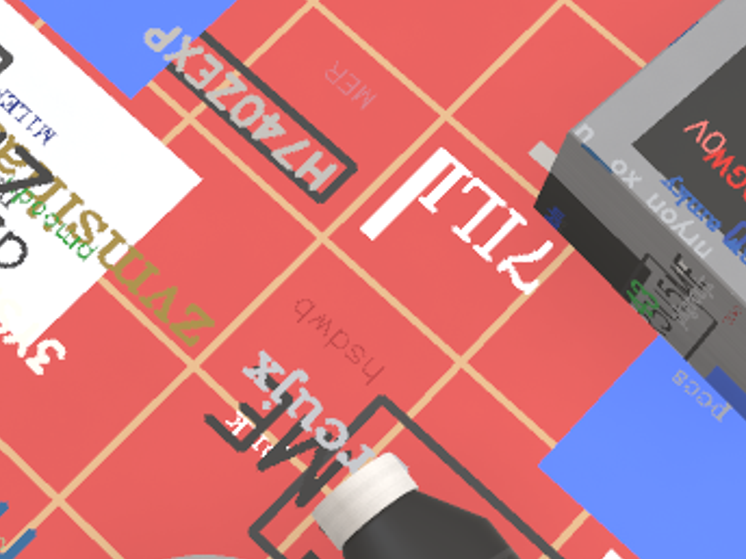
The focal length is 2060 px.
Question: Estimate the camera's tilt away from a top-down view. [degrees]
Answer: 19 deg.

